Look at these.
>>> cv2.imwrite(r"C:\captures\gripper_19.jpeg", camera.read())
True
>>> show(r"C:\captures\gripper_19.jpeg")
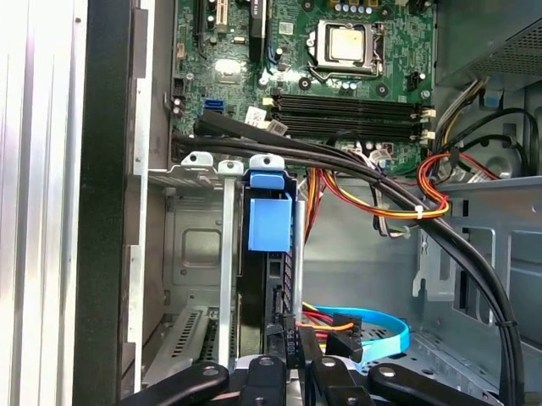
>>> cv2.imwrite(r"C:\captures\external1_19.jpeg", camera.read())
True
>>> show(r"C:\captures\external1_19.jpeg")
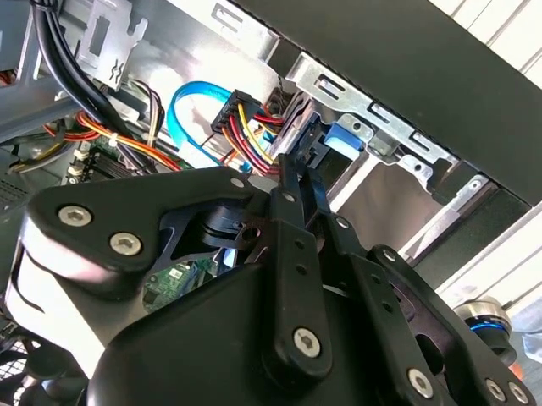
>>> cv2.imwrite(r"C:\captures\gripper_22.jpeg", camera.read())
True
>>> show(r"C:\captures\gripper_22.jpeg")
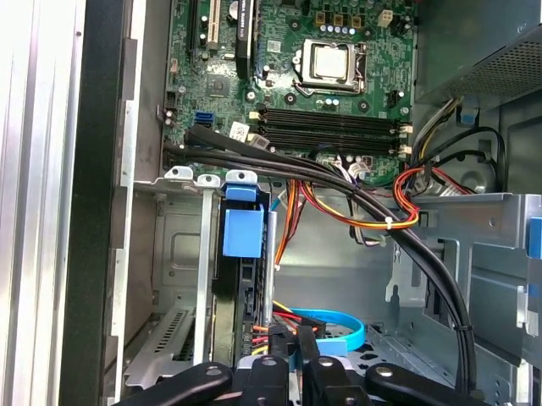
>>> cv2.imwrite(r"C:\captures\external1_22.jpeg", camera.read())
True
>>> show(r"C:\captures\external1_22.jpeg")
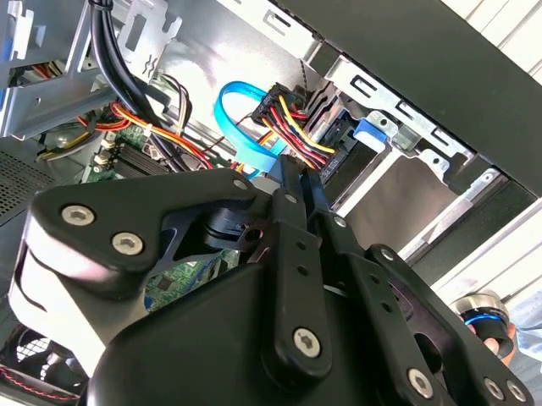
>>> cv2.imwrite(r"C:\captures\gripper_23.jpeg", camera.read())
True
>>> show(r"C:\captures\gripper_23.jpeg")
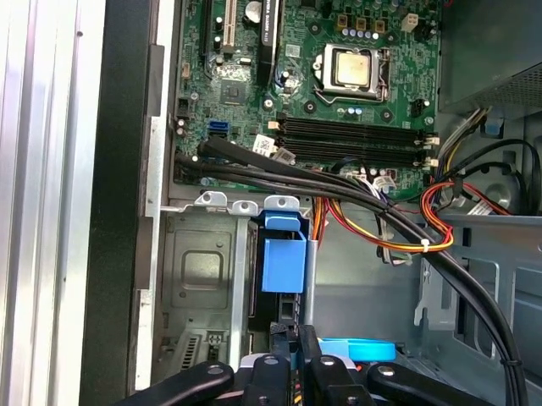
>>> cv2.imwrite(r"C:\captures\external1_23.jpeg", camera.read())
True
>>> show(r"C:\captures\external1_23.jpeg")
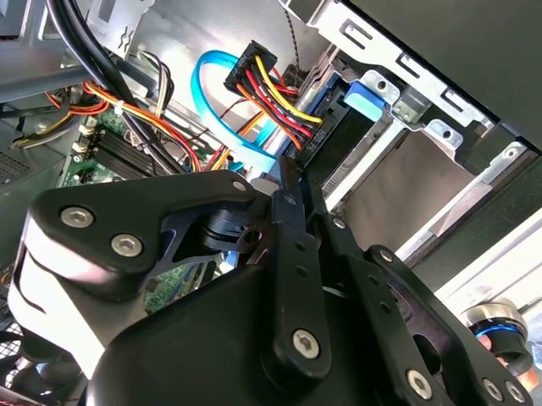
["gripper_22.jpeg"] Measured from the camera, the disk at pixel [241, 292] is 189 millimetres away.
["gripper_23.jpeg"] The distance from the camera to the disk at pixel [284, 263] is 163 millimetres.
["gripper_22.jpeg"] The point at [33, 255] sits 323 millimetres from the camera.
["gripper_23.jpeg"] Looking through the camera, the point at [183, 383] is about 95 millimetres away.
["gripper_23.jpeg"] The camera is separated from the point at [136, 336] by 144 millimetres.
